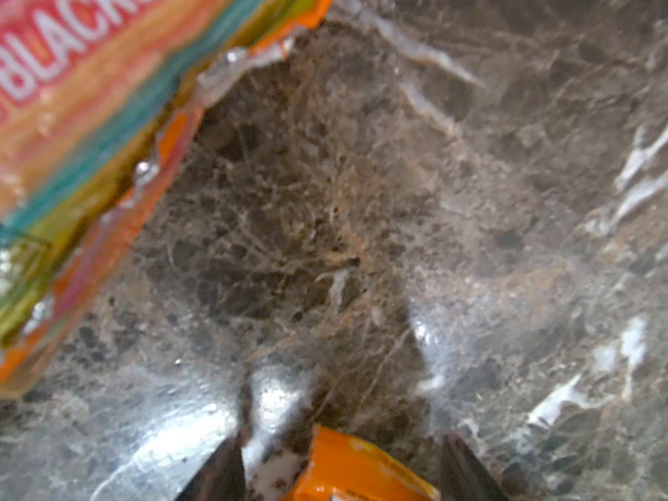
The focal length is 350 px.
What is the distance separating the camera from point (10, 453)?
0.322 ft

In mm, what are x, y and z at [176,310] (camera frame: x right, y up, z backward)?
(-41, -15, -91)

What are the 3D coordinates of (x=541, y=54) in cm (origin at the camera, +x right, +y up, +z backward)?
(4.9, 4.3, -8.1)

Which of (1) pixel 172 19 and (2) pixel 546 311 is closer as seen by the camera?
(1) pixel 172 19

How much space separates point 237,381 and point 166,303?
1.10 inches

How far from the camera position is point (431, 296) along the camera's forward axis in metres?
0.095

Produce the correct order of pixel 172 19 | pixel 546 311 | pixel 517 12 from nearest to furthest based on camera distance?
pixel 172 19 < pixel 517 12 < pixel 546 311

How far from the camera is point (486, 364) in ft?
0.335

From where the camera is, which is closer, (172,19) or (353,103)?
(172,19)

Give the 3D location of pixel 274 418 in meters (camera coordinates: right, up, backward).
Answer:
(-0.017, -0.046, -0.102)

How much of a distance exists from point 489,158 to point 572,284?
0.043m

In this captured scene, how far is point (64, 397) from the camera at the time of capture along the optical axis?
0.095m

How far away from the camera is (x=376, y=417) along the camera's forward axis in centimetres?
10.4

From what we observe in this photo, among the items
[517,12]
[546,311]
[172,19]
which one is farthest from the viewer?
[546,311]

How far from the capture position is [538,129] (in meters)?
0.086

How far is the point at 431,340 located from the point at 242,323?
0.053 metres

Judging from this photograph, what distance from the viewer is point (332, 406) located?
0.102m

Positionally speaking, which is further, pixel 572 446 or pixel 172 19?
pixel 572 446

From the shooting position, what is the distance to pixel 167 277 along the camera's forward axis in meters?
0.088

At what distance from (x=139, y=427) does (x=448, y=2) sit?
0.423 feet

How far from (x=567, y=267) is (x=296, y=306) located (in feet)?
0.249

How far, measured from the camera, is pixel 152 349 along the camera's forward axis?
93 mm

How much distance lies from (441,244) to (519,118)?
0.112 feet
